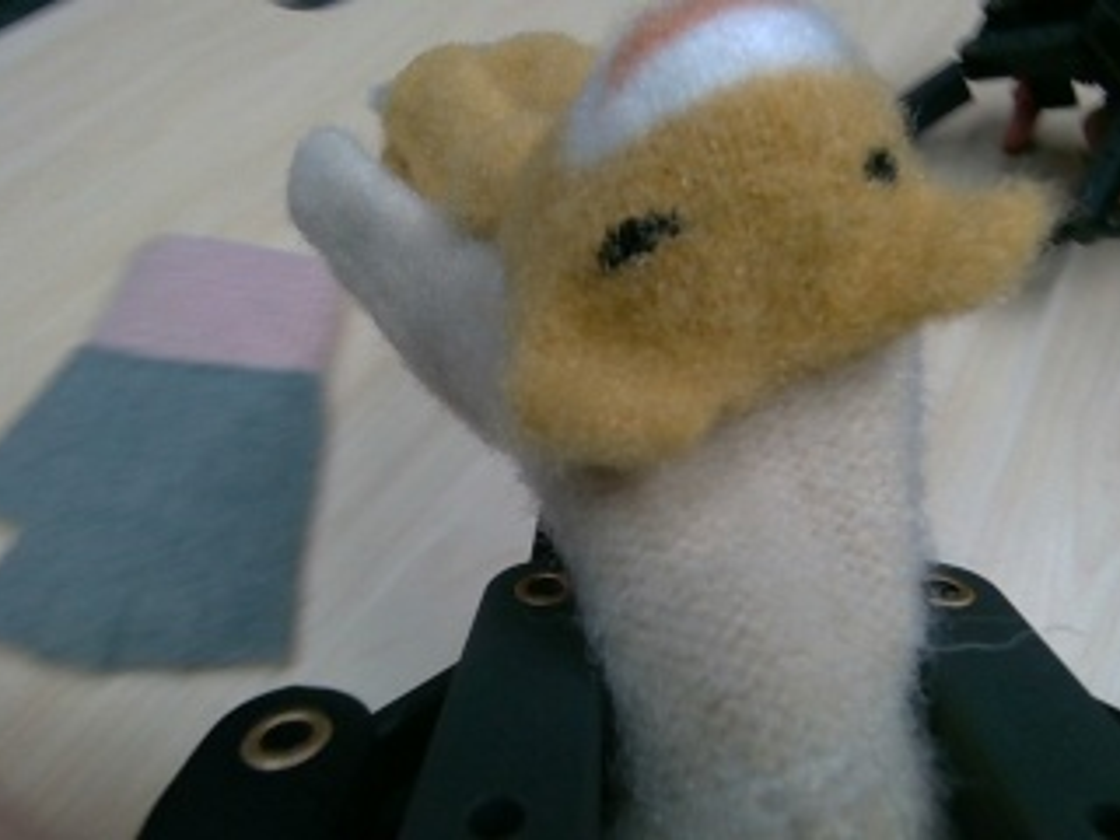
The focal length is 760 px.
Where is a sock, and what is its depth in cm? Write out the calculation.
Location: (148, 474)
Edge pixels: (7, 431), (311, 479)
Apparent size = sqrt((311 - 7)^2 + (479 - 431)^2) = 308 px
Actual size ≈ 10.7 cm
Depth = focal length * actual size / apparent size = 760 * 10.7 / 308 = 26.4 cm
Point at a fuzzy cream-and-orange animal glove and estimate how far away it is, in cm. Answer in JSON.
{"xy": [652, 278], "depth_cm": 5.9}
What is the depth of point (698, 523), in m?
0.064
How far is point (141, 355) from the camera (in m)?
0.273
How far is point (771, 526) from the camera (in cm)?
6.4
